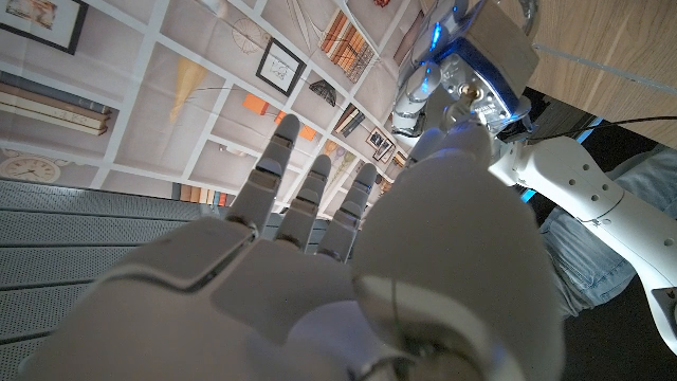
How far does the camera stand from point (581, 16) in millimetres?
443

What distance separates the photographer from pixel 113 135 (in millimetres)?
539

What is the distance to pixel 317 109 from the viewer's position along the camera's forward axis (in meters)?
0.765

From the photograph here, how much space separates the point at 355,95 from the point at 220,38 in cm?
42.7

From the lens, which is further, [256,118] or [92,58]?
[256,118]

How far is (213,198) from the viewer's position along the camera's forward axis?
0.764m

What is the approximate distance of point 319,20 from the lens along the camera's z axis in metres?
0.615

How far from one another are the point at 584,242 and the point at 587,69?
4.502ft

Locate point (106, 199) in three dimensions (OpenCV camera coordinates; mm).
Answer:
(-1289, 5, 1287)

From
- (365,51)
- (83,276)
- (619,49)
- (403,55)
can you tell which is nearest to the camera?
(619,49)

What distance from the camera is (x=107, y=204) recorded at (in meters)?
1.273

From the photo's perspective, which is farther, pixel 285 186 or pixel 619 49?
pixel 285 186

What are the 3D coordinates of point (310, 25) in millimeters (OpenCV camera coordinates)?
(-83, -412, 610)

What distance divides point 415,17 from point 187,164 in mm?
814

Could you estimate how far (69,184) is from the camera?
55.0 centimetres

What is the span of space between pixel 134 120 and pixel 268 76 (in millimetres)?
321

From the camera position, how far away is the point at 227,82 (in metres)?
0.589

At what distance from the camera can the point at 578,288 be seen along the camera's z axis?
4.727ft

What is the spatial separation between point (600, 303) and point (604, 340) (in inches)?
7.46

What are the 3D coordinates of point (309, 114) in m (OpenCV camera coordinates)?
(-0.107, -0.250, 0.760)

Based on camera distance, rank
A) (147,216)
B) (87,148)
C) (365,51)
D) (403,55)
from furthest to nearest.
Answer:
1. (147,216)
2. (403,55)
3. (365,51)
4. (87,148)

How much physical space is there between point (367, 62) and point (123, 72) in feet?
2.045

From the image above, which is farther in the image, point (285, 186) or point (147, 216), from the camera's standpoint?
point (147, 216)
